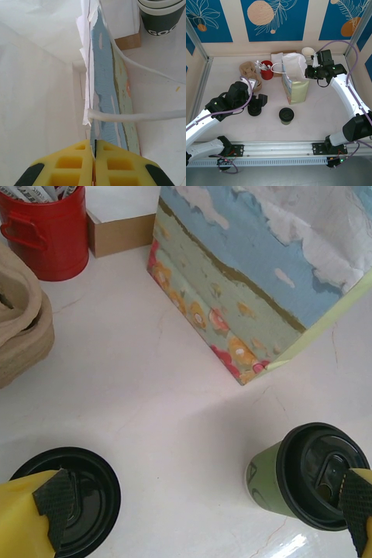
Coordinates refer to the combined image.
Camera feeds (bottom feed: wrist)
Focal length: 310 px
- Which is farther out, the spot at pixel x=284, y=493 or the cardboard box at x=118, y=232?
- The cardboard box at x=118, y=232 is the farther one.
- Which is farther out, the spot at pixel x=53, y=315 or the spot at pixel x=339, y=238?
- The spot at pixel x=53, y=315 is the farther one.
- Which is farther out, the spot at pixel x=162, y=320 or the spot at pixel x=15, y=304?
- The spot at pixel x=162, y=320 is the farther one.
- Which is farther out, the spot at pixel x=98, y=269 or the spot at pixel x=183, y=516?
- The spot at pixel x=98, y=269 is the farther one.
- How much is the distance from the spot at pixel x=162, y=320 to the cardboard box at x=118, y=232 in inches?
- Around 5 inches.
- In three-dimensional space, how far apart are the spot at pixel x=183, y=516 and the spot at pixel x=98, y=269 in inches?
- Close to 13 inches.
